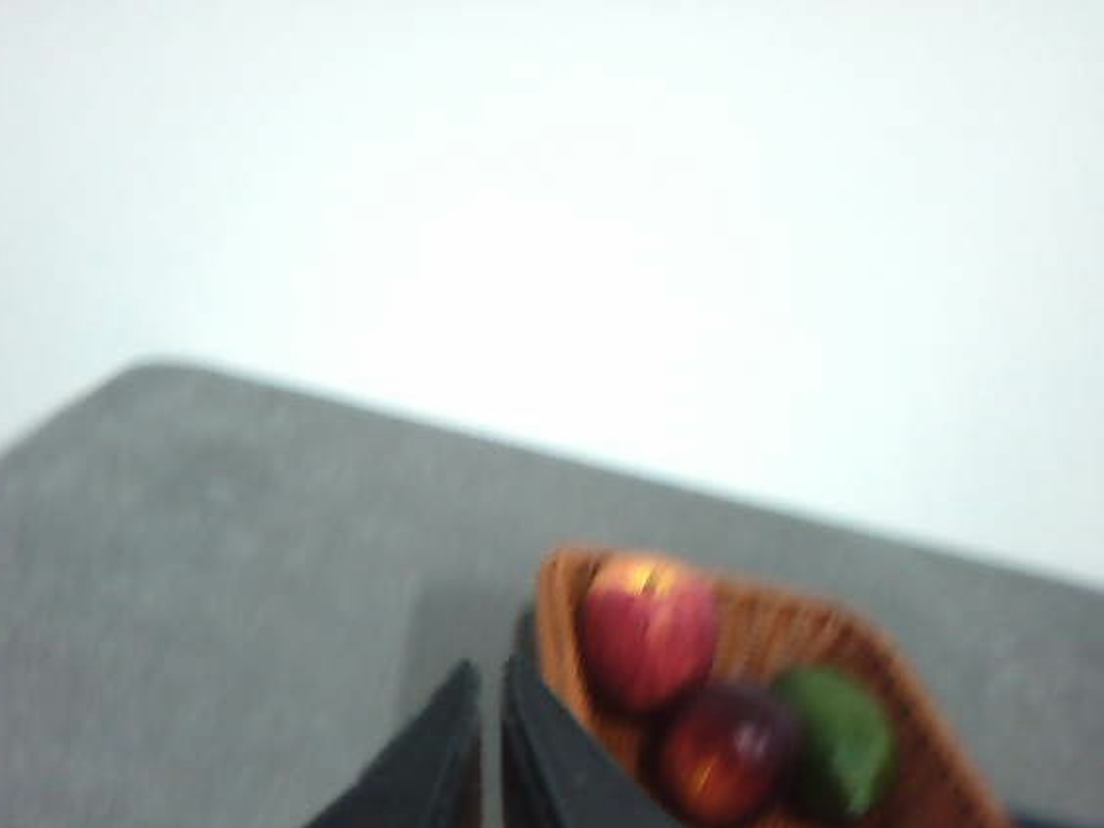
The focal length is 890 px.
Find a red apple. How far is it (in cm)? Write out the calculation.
Position in the image: (648, 631)
Edge pixels: (648, 558), (648, 709)
Size in the image = 709 − 558 = 151 px
Actual size ≈ 7.6 cm
Depth = focal length × actual size ÷ size in the image = 890 × 7.6 ÷ 151 = 44.8 cm
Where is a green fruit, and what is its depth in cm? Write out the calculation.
Position in the image: (844, 774)
Edge pixels: (823, 666), (855, 819)
Size in the image = √((855 − 823)² + (819 − 666)²) = 156 px
Actual size ≈ 7.2 cm
Depth = focal length × actual size ÷ size in the image = 890 × 7.2 ÷ 156 = 41.1 cm
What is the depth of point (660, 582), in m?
0.441
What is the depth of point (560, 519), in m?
0.675
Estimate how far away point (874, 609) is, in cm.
66.7
